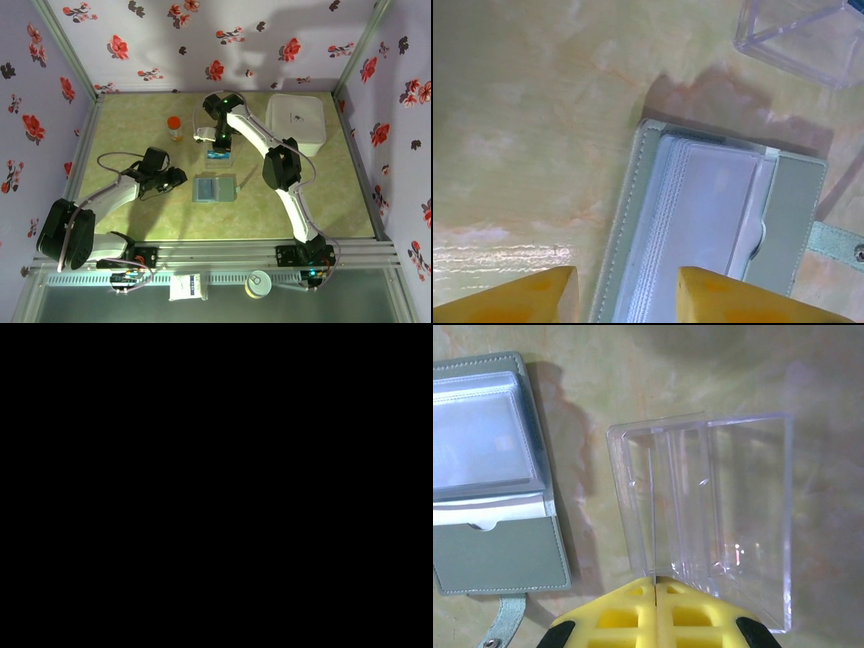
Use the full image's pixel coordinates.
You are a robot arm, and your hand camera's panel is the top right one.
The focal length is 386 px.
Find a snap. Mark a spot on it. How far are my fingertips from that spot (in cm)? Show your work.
Where the fingertips would meet: pixel (626, 262), depth ≈ 9.5 cm
Snap: pixel (844, 247), depth ≈ 24.7 cm
Forward = object depth - fingertip depth = 24.7 - 9.5 = 15.2 cm
Right of the fingertips ≈ 14.3 cm
Down from the fingertips ≈ 3.9 cm
Distance = √(forward² + right² + down²) = √(15.2² + 14.3² + 3.9²) = 21.2 cm
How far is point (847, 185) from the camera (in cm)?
28.5
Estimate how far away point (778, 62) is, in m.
0.202
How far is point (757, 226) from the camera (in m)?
0.213
